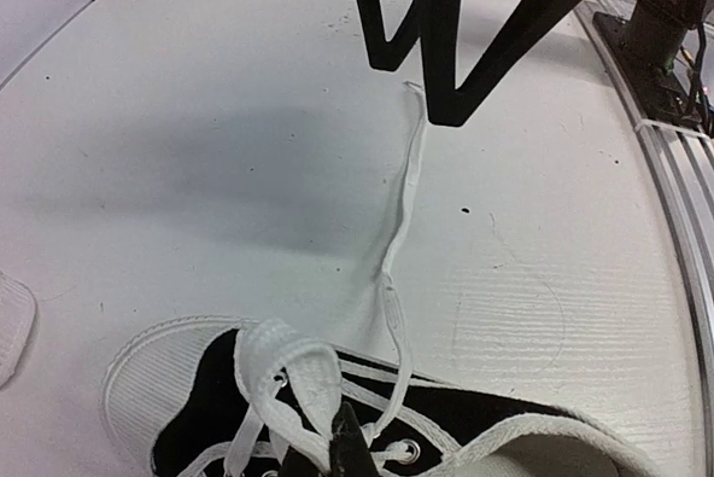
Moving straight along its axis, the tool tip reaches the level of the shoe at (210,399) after 0.039 metres.
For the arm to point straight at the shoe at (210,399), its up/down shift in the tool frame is 0.047 metres down.
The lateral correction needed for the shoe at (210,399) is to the left.
